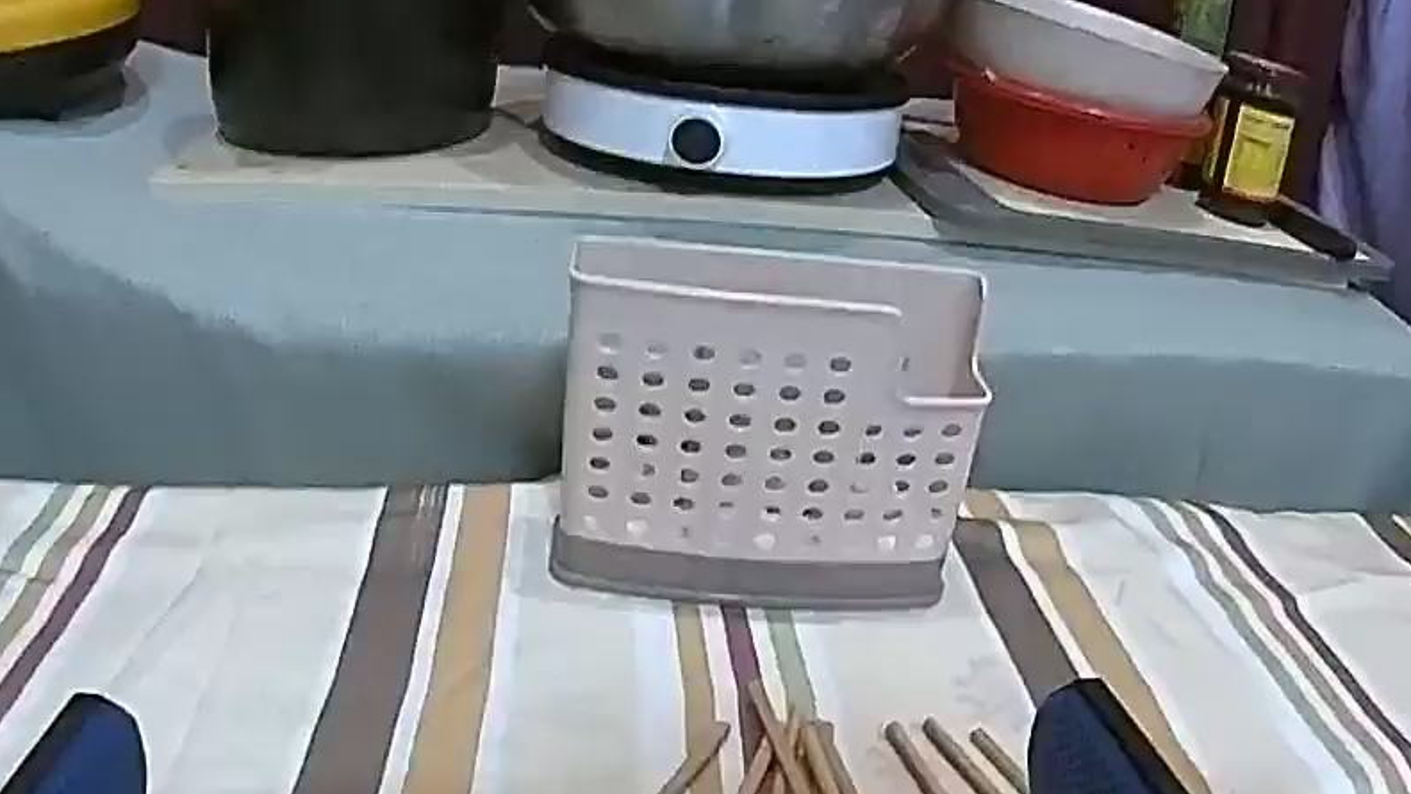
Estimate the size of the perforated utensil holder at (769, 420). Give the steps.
Real span ≈ 18.2 cm
Edges: (566, 413), (975, 443)
Span in the image = √((975 - 566)² + (443 - 413)²) = 410 px
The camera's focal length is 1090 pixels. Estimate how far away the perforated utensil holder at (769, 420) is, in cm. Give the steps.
Depth = focal length × real span / span in the image = 1090 × 18.2 / 410 = 48.4 cm
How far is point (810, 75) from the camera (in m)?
0.65
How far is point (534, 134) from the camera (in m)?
0.81
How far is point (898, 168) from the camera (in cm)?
75.3
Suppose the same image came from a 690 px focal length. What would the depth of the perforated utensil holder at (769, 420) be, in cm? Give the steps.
Depth = focal length × real span / span in the image = 690 × 18.2 / 410 = 30.6 cm
